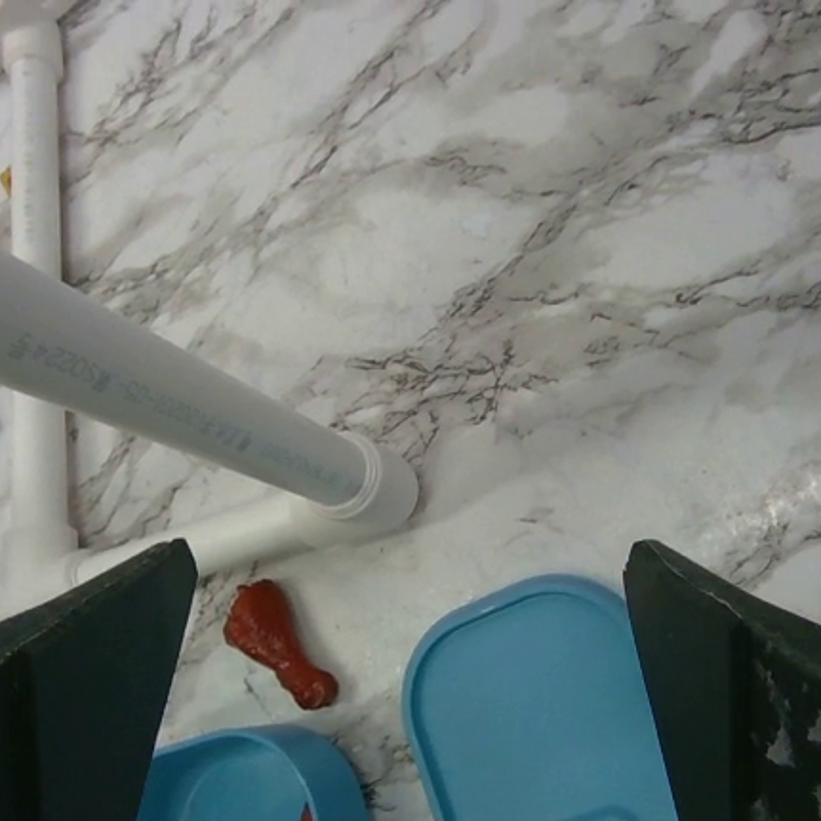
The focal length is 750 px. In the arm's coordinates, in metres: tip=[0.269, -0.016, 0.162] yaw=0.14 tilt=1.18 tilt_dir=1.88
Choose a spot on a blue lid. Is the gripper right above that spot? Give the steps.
Blue lid: at (528, 719)
Going straight down, the gripper lands at: (572, 610)
Error right in the picture ≈ -0.019 m
Error up in the picture ≈ -0.038 m
Picture right, in the arm's axes = (cos(yaw), sin(yaw)) = (cos(0.14), sin(0.14)) = (0.990, 0.140)
Picture up, in the arm's axes = (-sin(yaw), cos(yaw)) = (-0.140, 0.990)
Move = error right × picture right + error up × picture up = -0.019 × (0.990, 0.140) + (-0.038) × (-0.140, 0.990) = (-0.013, -0.040) m
Goal = tip + move = (0.269, -0.016) + (-0.013, -0.040) = (0.256, -0.056) m
Distance to move = √((-0.013)² + (-0.040)²) = 0.042 m
Lined up (within 0.02 m)? 0.042 ≥ 0.02, so no
